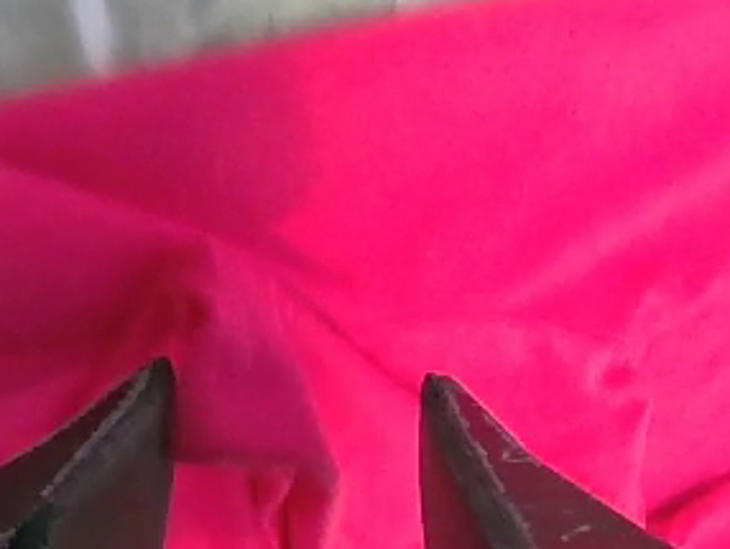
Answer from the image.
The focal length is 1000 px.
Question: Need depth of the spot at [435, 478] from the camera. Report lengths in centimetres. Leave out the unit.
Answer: 12.9

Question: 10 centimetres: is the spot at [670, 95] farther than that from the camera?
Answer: Yes

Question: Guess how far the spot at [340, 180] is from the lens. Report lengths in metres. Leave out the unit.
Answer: 0.181

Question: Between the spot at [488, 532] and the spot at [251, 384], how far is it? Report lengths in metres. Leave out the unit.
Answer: 0.088

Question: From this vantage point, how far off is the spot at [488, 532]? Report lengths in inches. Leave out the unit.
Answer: 3.4

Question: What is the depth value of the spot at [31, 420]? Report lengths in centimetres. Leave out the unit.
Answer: 15.7

